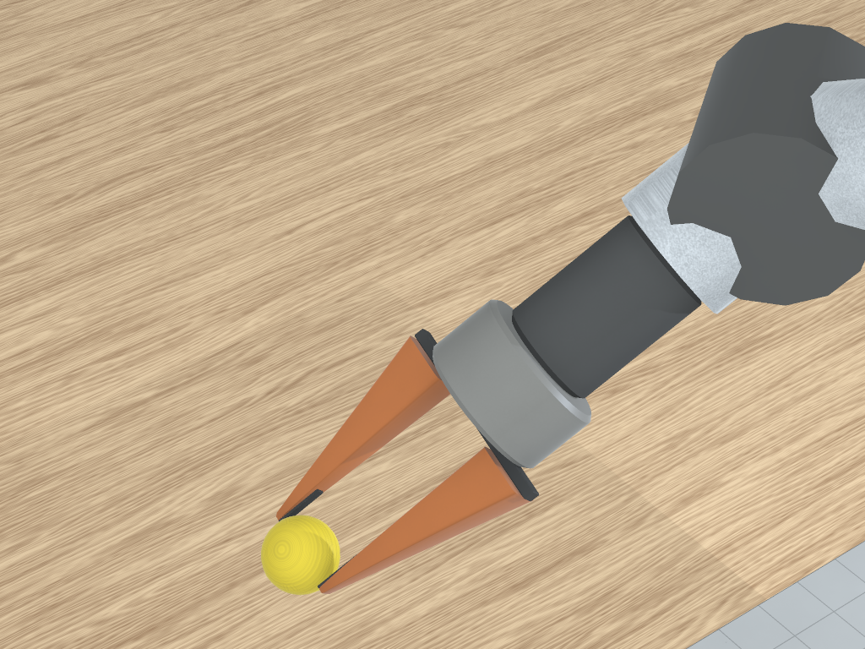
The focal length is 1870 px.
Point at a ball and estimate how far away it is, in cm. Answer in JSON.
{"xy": [300, 554], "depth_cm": 91.6}
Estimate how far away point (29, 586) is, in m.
2.523
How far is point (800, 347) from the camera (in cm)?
284.5
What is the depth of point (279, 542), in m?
0.921
